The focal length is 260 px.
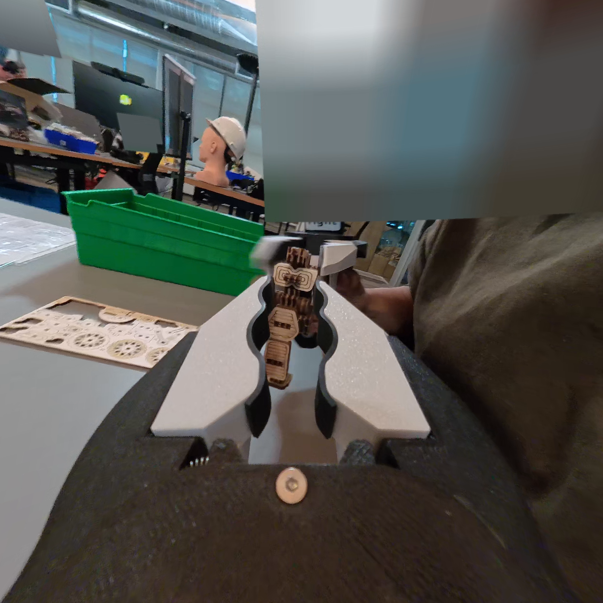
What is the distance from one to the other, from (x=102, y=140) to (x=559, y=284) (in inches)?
170.71

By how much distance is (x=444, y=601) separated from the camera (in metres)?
0.04

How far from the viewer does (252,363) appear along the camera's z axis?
8.1cm

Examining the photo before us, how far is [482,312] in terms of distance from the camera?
0.20 m

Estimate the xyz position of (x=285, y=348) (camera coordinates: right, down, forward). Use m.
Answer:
(-0.009, 0.026, 0.145)

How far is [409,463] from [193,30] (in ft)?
20.27

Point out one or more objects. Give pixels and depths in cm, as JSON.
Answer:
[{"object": "olive-brown shirt", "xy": [509, 331], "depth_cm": 17.6}, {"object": "grey table", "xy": [49, 400], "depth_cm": 19.3}]

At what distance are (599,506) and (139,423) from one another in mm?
194

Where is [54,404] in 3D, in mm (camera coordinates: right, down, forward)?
(-184, 77, 191)

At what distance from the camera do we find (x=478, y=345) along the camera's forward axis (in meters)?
0.20

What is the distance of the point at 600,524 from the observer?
119mm

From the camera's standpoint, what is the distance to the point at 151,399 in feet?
0.23

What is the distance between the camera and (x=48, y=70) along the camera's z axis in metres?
4.98

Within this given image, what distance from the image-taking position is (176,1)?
12.476 feet

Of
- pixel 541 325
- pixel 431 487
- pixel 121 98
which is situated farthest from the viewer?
pixel 121 98

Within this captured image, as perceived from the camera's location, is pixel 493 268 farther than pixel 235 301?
Yes

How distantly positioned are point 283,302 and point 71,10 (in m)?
8.22

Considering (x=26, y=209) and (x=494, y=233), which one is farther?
(x=26, y=209)
